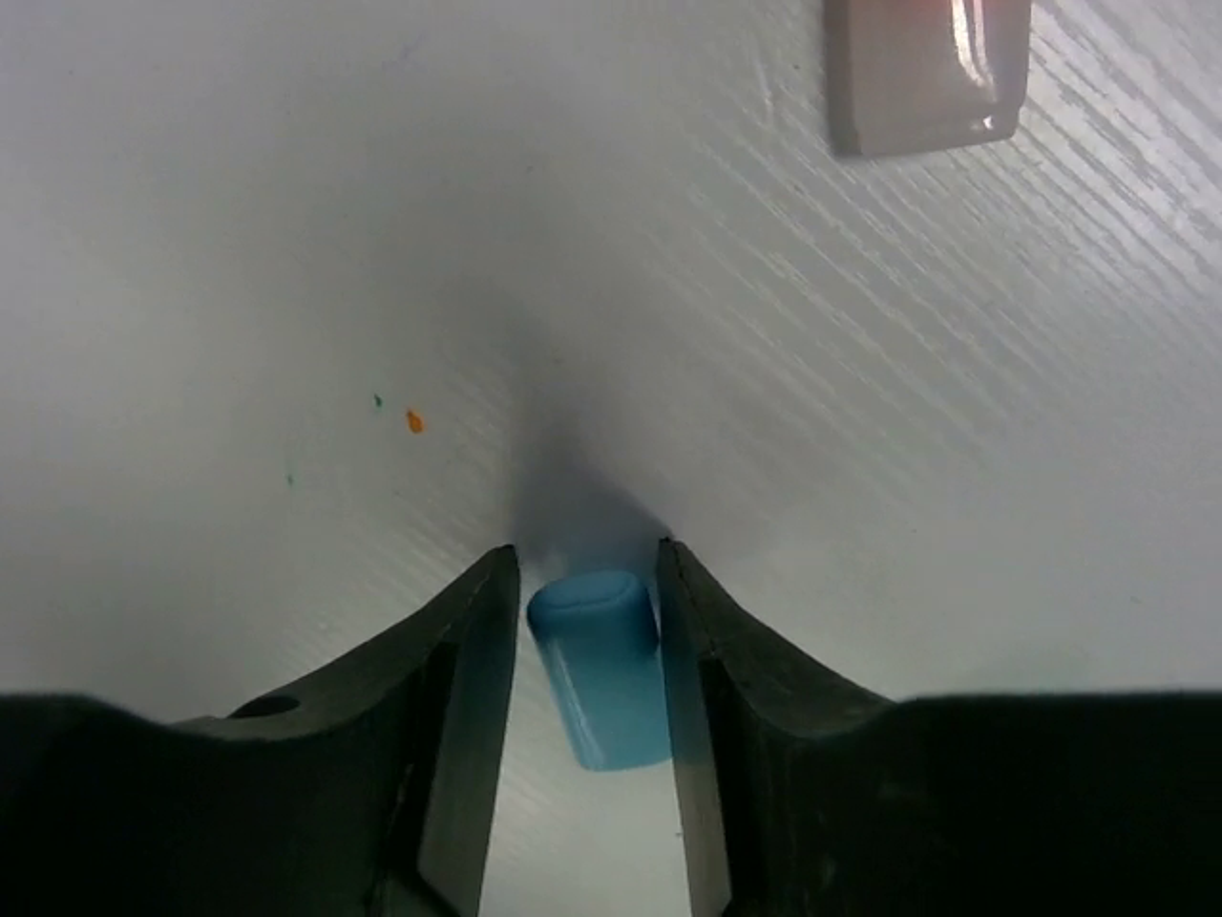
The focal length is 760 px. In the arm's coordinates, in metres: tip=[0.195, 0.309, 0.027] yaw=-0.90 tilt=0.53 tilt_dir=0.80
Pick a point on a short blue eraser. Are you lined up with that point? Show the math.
Short blue eraser: pixel (602, 669)
Going straight down, the gripper lands at: (588, 561)
Gap right in the image ≈ 0.004 m
Gap up in the image ≈ -0.015 m
Image right, in the arm's axes = (cos(yaw), sin(yaw)) = (cos(-0.90), sin(-0.90)) = (0.622, -0.783)
Image up, in the arm's axes = (-sin(yaw), cos(yaw)) = (0.783, 0.622)
Move = gap right × image right + gap up × image up = 0.004 × (0.622, -0.783) + (-0.015) × (0.783, 0.622) = (-0.009, -0.012) m
New position = tip + move = (0.195, 0.309) + (-0.009, -0.012) = (0.186, 0.297) m
Length of the move = √((-0.009)² + (-0.012)²) = 0.015 m
Lined up (within 0.02 m)? 0.015 < 0.02, so yes
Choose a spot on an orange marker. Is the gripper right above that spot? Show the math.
Orange marker: pixel (928, 77)
Going straight down, the gripper lands at: (588, 561)
Gap right in the image ≈ 0.052 m
Gap up in the image ≈ 0.083 m
Image right, in the arm's axes = (cos(yaw), sin(yaw)) = (cos(-0.90), sin(-0.90)) = (0.622, -0.783)
Image up, in the arm's axes = (-sin(yaw), cos(yaw)) = (0.783, 0.622)
Move = gap right × image right + gap up × image up = 0.052 × (0.622, -0.783) + 0.083 × (0.783, 0.622) = (0.097, 0.011) m
New position = tip + move = (0.195, 0.309) + (0.097, 0.011) = (0.292, 0.320) m
Length of the move = √(0.097² + 0.011²) = 0.098 m
Lined up (within 0.02 m)? 0.098 ≥ 0.02, so no
